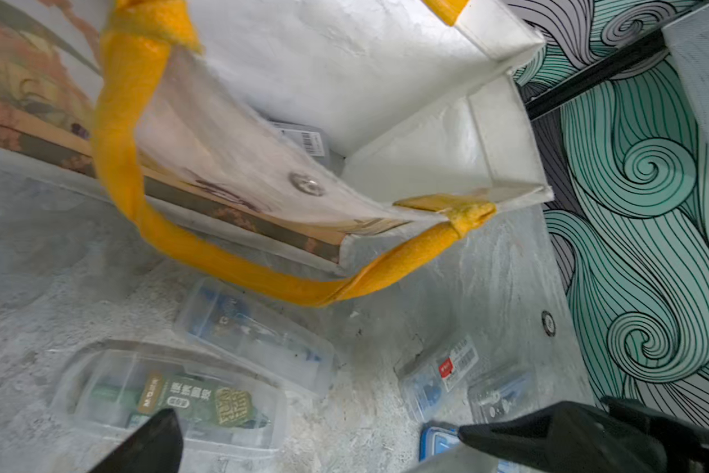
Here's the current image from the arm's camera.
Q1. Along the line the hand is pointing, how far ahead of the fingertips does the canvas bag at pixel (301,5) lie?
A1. approximately 20.8 centimetres

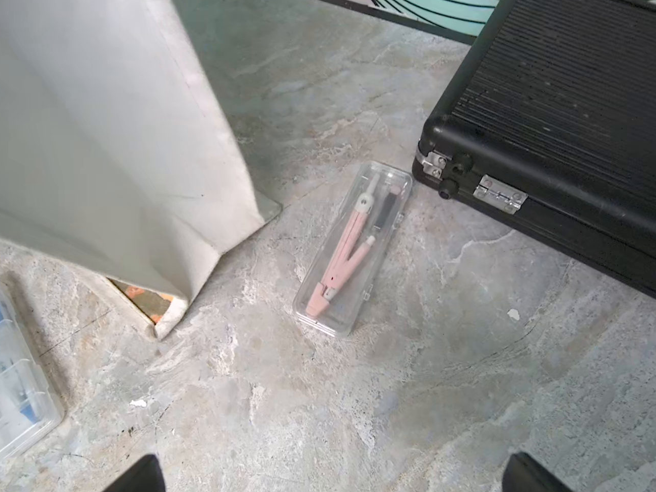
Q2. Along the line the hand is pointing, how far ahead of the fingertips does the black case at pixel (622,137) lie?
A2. approximately 19.4 centimetres

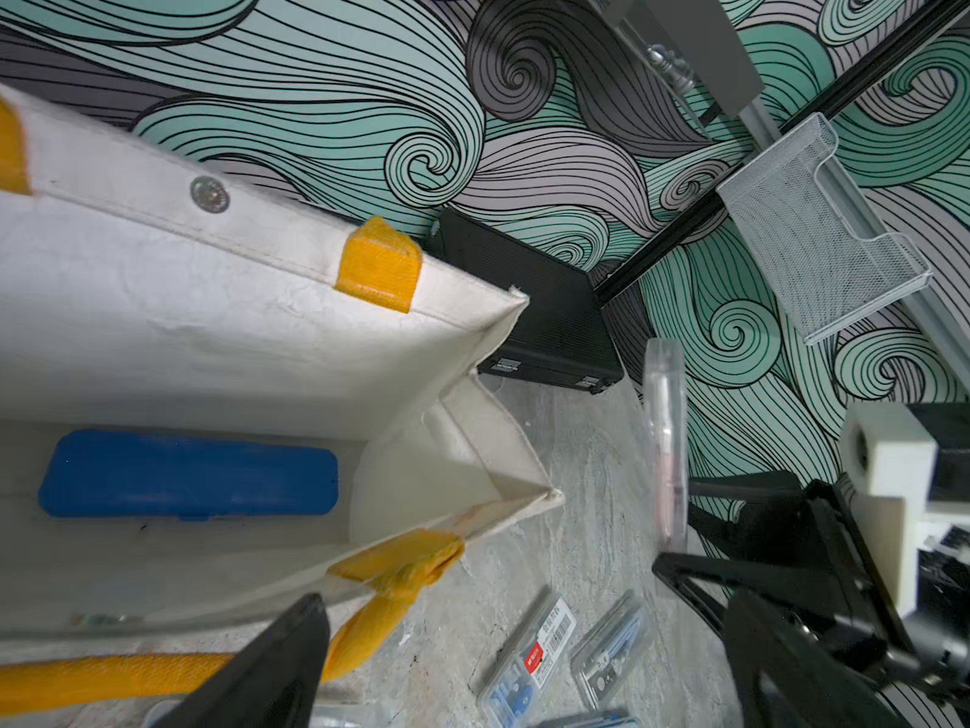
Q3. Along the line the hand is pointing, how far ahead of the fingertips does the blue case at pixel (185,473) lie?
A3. approximately 14.5 centimetres

